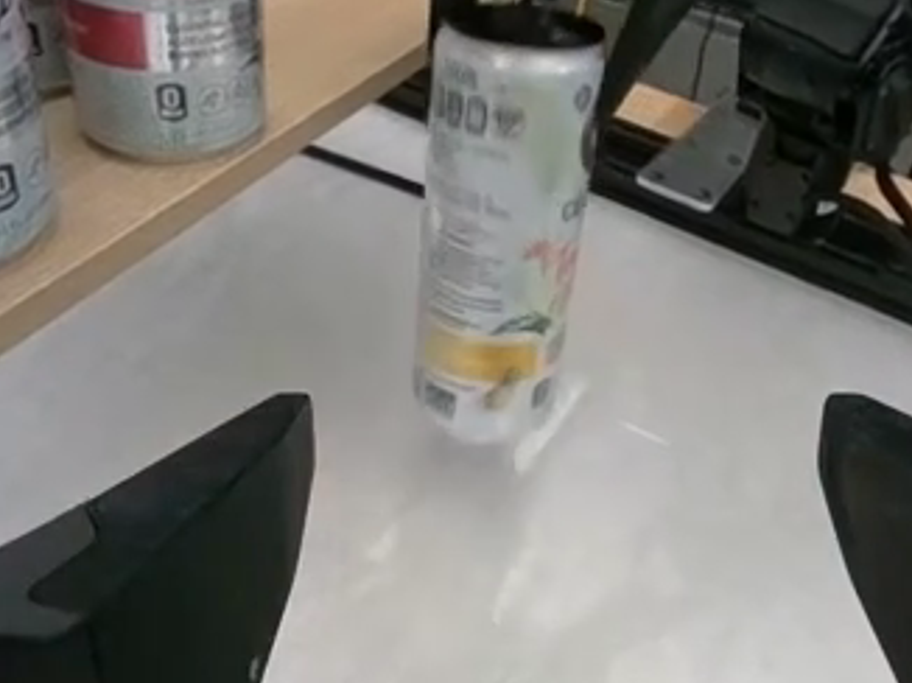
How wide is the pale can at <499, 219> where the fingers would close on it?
5.5 centimetres
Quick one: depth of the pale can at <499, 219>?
29.9 centimetres
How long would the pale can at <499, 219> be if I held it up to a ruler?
16.1 centimetres
